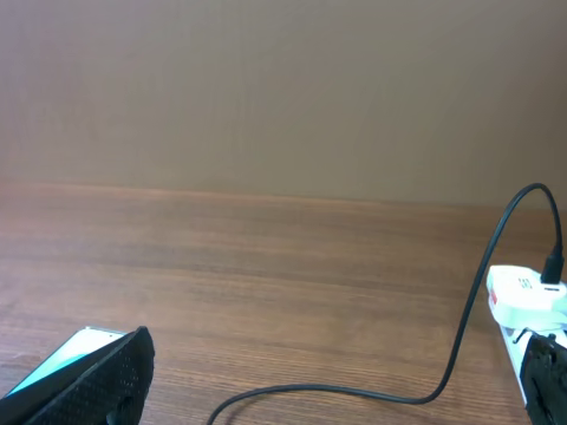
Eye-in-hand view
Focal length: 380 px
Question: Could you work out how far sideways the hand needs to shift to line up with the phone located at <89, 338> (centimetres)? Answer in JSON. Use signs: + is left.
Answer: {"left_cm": 22.4}

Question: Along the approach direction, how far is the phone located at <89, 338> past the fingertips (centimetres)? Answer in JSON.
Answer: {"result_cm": 18.8}

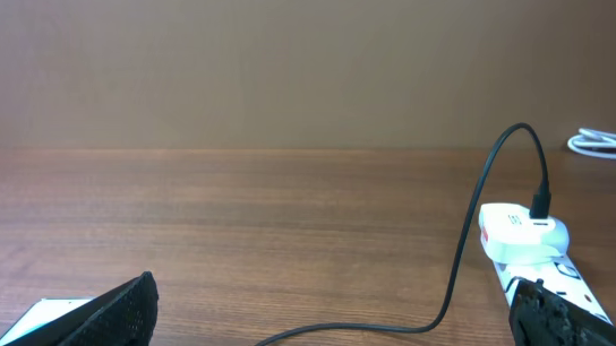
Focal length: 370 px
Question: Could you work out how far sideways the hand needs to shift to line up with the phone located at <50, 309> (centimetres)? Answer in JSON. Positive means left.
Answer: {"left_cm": 26.3}

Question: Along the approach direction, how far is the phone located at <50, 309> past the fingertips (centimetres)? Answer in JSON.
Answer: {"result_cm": 17.4}

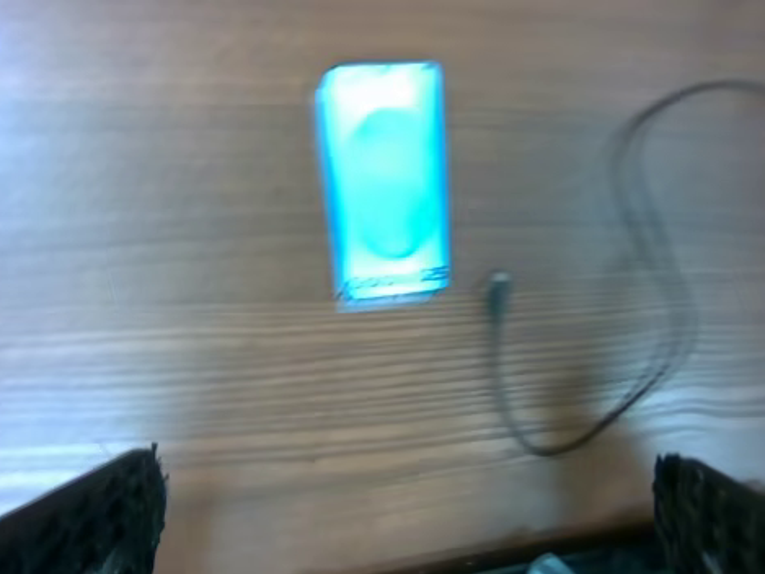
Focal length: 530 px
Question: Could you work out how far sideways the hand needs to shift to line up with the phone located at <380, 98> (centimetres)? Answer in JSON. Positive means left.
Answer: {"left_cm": 2.4}

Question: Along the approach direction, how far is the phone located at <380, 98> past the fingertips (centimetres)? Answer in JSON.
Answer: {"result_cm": 26.9}

